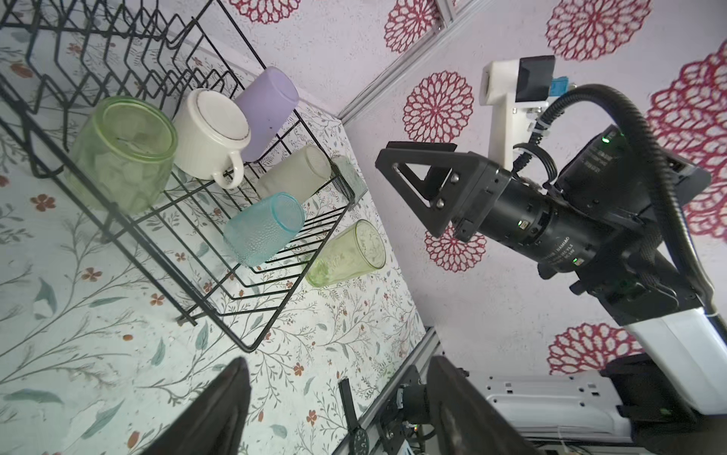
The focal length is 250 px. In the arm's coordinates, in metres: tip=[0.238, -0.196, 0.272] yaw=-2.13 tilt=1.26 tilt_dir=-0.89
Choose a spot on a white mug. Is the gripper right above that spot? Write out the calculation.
White mug: pixel (210, 122)
Spot straight below the gripper: (140, 413)
Gap right in the picture ~ -0.062 m, ignoring height (the point only appears right of the landing spot because of the viewpoint)
Gap up in the picture ~ 0.262 m
Picture right, in the arm's axes = (cos(yaw), sin(yaw)) = (cos(-2.13), sin(-2.13)) = (-0.531, -0.848)
Picture up, in the arm's axes = (-sin(yaw), cos(yaw)) = (0.848, -0.531)
Move = gap right * picture right + gap up * picture up = -0.062 * (-0.531, -0.848) + 0.262 * (0.848, -0.531) = (0.255, -0.087) m
New position = tip + move = (0.238, -0.196) + (0.255, -0.087) = (0.493, -0.283) m
Distance to move = sqrt(0.255**2 + (-0.087)**2) = 0.269 m
Lined up (within 0.02 m)? 0.269 >= 0.02, so no
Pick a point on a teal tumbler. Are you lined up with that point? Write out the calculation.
Teal tumbler: pixel (261, 229)
Spot straight below the gripper: (140, 413)
Gap right in the picture ~ 0.036 m
Gap up in the picture ~ 0.174 m
Picture right, in the arm's axes = (cos(yaw), sin(yaw)) = (cos(-2.13), sin(-2.13)) = (-0.531, -0.848)
Picture up, in the arm's axes = (-sin(yaw), cos(yaw)) = (0.848, -0.531)
Move = gap right * picture right + gap up * picture up = 0.036 * (-0.531, -0.848) + 0.174 * (0.848, -0.531) = (0.128, -0.123) m
New position = tip + move = (0.238, -0.196) + (0.128, -0.123) = (0.366, -0.319) m
Distance to move = sqrt(0.128**2 + (-0.123)**2) = 0.178 m
Lined up (within 0.02 m)? 0.178 >= 0.02, so no
